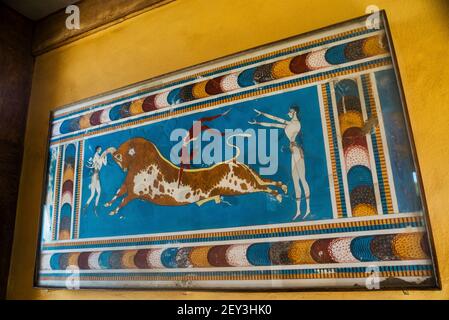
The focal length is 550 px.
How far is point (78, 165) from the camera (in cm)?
222.0
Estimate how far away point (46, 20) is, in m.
2.575
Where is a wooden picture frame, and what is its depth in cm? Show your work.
Position in the image: (245, 188)
Edges: (44, 206), (413, 149)
Size in pixels = √((413 − 44)² + (206 − 149)²) = 373 px
Actual size ≈ 125.0 cm
Depth = focal length × actual size ÷ size in pixels = 550 × 125.0 ÷ 373 = 184.3 cm
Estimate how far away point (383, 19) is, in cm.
175.4
